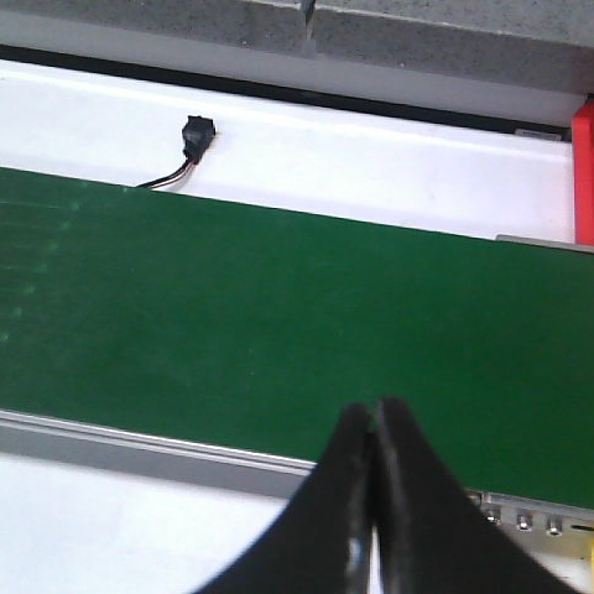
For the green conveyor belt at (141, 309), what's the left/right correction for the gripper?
It comes to 126 mm to the left.
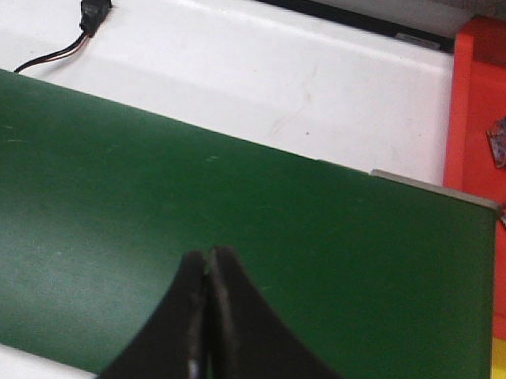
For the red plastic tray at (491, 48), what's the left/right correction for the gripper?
It comes to 231 mm to the right.
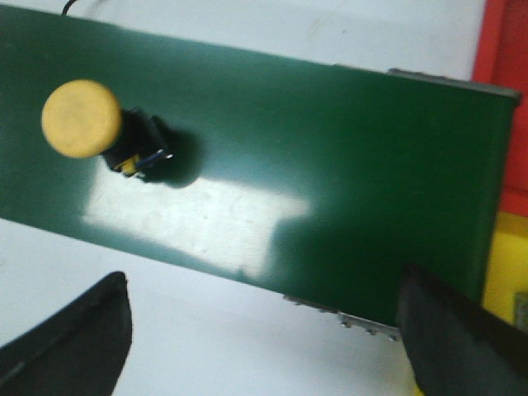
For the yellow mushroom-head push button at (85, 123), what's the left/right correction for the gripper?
It comes to 81 mm to the left.
